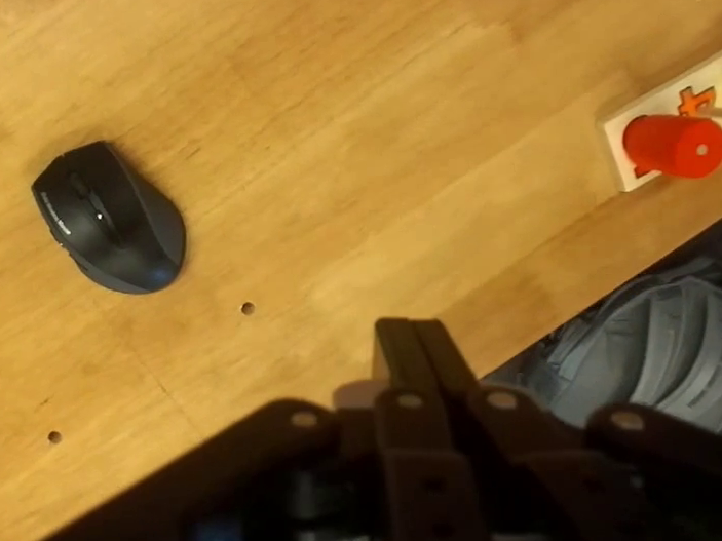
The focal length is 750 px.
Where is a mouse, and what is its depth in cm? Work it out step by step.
Position in the image: (115, 222)
Opposite edges: (48, 166), (174, 279)
Size in pixels = √((174 − 48)² + (279 − 166)²) = 169 px
Physical size ≈ 10.3 cm
Depth = focal length × physical size / size in pixels = 750 × 10.3 / 169 = 45.7 cm
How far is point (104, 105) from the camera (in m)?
0.457
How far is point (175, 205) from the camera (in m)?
0.484
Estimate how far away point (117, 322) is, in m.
0.502
